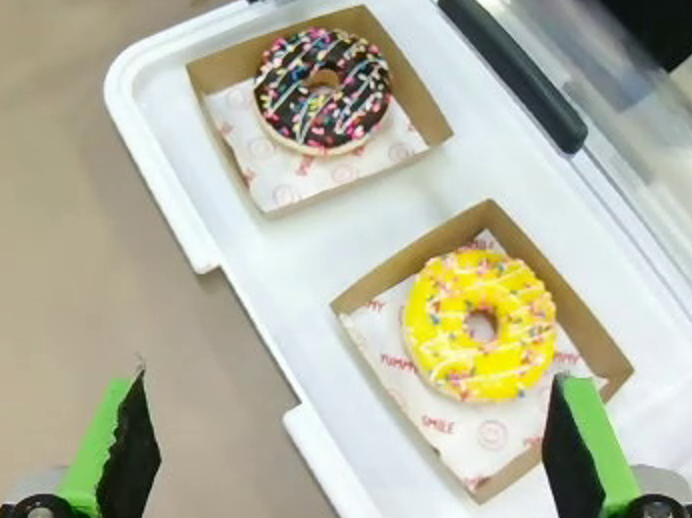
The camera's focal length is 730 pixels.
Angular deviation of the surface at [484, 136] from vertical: 89°
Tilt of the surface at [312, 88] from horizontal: 8°
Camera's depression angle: 67°
